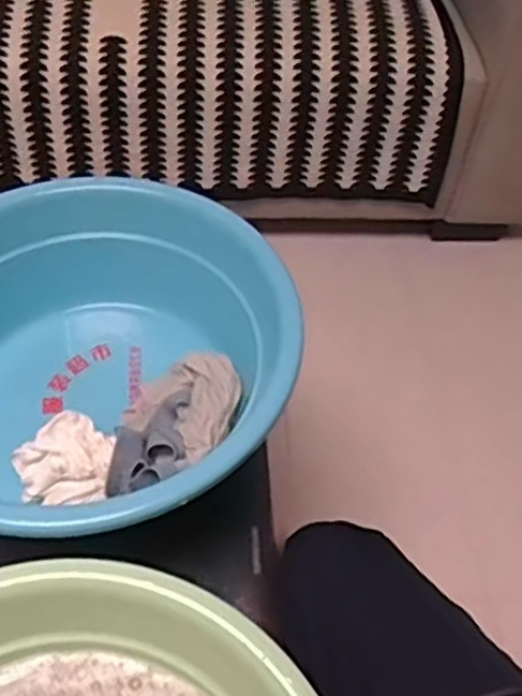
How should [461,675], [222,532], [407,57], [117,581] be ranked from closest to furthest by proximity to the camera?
1. [117,581]
2. [461,675]
3. [222,532]
4. [407,57]

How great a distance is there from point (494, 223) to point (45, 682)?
124.8 centimetres

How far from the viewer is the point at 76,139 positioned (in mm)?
1239

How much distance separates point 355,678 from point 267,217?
3.043 ft

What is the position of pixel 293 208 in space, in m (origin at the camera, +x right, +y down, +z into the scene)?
(0.058, -0.251, 1.368)

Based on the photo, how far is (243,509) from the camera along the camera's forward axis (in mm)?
659

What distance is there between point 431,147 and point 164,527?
0.884 m

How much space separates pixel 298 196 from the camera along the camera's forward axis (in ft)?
4.428

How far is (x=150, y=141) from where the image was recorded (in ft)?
4.095

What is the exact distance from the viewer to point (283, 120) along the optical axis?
121.1 cm

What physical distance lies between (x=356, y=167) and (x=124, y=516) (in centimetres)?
92.0

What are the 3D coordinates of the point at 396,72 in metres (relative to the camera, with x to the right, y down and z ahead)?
(0.211, -0.430, 1.171)

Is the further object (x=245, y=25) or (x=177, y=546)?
(x=245, y=25)

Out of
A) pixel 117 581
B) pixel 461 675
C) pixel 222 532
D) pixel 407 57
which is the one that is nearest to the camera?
pixel 117 581

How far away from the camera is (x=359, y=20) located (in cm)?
119.1

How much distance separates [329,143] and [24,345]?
707mm

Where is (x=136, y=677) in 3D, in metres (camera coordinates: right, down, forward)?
(-0.080, 0.212, 0.517)

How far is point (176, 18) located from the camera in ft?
3.865

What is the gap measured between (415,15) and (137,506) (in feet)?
3.274

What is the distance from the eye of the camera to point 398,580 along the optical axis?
626 mm

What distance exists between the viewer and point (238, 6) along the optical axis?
1.197m

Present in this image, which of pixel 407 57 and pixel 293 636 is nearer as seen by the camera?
pixel 293 636

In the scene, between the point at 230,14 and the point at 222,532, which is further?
the point at 230,14
